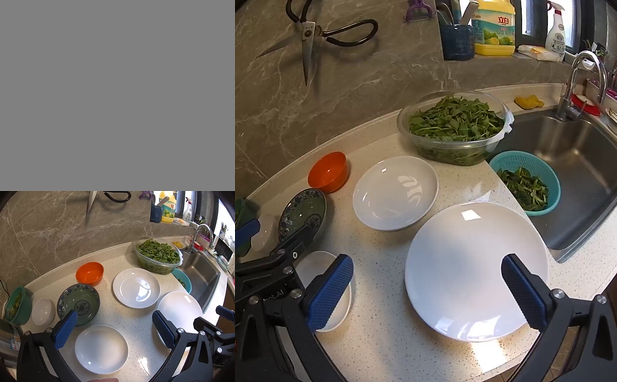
Input: The point at [176, 320] and the orange bowl seen at [89, 273]: which one is nearer to the camera? Tell me briefly.
Output: Going with the point at [176, 320].
Input: Relative to the camera, is the point at [149, 324] nearer than the green-and-blue patterned dish seen at [78, 304]? Write 1 for yes and 0 for no.
Output: 1
Input: How far is the point at [135, 270] from the orange bowl seen at [89, 273], in mm? No need to be exact. Answer in a sentence.
Output: It's about 183 mm.
Input: I'd like the distance from the camera to the point at [148, 229]. [mm] No need to be exact. Answer in a sentence.
Output: The point at [148, 229] sits about 390 mm away.
Input: how about the small white bowl seen at [42, 311], is it farther than 600 mm from the camera
Write 1 for yes and 0 for no.
Output: 0
Input: Along the viewing direction, how far away is the point at [176, 262], in mm? No need to be exact. Answer in a sentence.
Output: It's 313 mm away.
